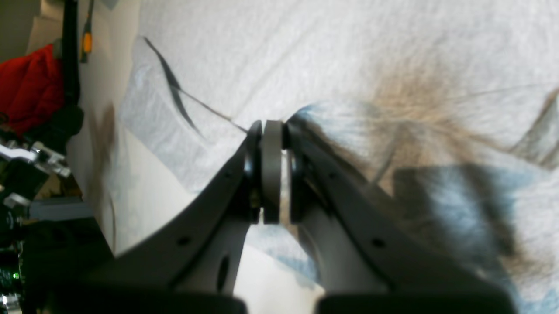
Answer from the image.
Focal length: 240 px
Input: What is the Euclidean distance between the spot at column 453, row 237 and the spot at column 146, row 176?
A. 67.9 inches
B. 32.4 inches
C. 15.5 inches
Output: C.
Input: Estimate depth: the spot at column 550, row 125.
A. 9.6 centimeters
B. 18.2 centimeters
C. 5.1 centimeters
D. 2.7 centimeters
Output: A.
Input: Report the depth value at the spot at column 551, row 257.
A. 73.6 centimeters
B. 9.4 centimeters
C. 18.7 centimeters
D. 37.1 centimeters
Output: B.
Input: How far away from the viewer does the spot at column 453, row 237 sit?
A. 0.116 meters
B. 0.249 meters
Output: A.
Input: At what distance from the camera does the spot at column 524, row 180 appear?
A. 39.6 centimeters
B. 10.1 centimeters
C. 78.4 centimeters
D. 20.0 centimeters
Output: B.
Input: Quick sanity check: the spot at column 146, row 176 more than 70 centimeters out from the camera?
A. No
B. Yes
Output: A.
